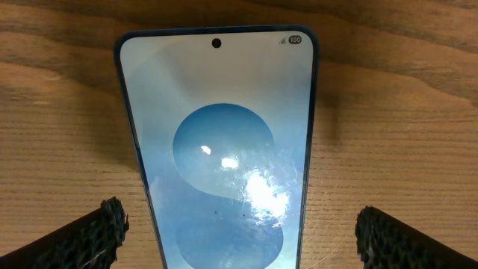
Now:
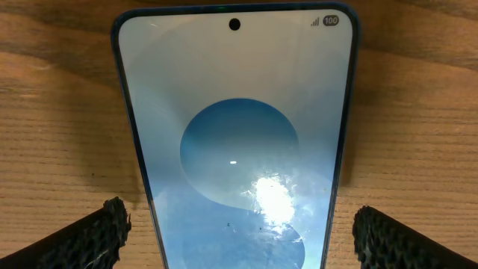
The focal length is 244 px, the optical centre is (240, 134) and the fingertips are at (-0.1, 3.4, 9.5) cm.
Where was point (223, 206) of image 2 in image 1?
[210, 196]
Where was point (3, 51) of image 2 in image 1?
[19, 65]
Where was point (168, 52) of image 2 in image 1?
[162, 66]
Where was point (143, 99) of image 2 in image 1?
[140, 104]
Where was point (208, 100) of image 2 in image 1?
[195, 105]
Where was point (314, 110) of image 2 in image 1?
[285, 112]
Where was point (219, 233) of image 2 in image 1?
[207, 220]
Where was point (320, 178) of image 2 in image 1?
[293, 170]
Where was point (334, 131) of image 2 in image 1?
[302, 130]
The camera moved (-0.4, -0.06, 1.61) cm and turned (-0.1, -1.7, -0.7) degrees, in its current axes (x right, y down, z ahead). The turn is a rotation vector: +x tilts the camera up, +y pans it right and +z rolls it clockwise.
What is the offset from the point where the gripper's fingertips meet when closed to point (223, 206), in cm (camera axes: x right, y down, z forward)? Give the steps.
In image 1: (210, 196)
Lens distortion: small
With the camera's turn undone = (210, 196) rotated by (0.1, 1.7, 0.7) degrees = (217, 195)
Parallax in y = 195 - 206 = -11 px
Pixels from centre = 195 - 134 = 61 px
Depth = (focal length · move down - pixels from centre · move ahead) / parallax = (244 · (-0.06) - 61 · 1.61) / (-11) = (-14.64 - 98.21) / (-11) = -112.85 / (-11) = 10.3 cm
Right of the camera = (x - centre x) · depth / focal length = (223 - 240) · 10.3 / 244 = -0.7 cm
Down from the camera = (y - centre y) · depth / focal length = (206 - 134) · 10.3 / 244 = 3.0 cm
Offset = (right, down, depth) - fingertips = (-0.7, 3.0, 10.3) - (-0.1, 3.4, 9.5) = (-0.6, -0.4, 0.8) cm
Would closing now pinch that exact spot? maybe
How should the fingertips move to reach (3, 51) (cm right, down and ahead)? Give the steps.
In image 1: (19, 65)
Lens distortion: small
With the camera's turn undone = (19, 65) rotated by (0.1, 1.7, 0.7) degrees = (33, 64)
Parallax in x = 33 - 3 = 30 px
Pixels from centre = 33 - 240 = -207 px
Depth = (focal length · move right - pixels from centre · move ahead) / parallax = (244 · (-0.4) - (-207) · 1.61) / 30 = (-97.6 - (-333.27)) / 30 = 235.67 / 30 = 7.9 cm
Right of the camera = (x - centre x) · depth / focal length = (3 - 240) · 7.9 / 244 = -7.7 cm
Down from the camera = (y - centre y) · depth / focal length = (51 - 134) · 7.9 / 244 = -2.7 cm
Offset = (right, down, depth) - fingertips = (-7.7, -2.7, 7.9) - (-0.1, 3.4, 9.5) = (-7.6, -6.1, -1.6) cm
Would closing now pinch that exact spot? no
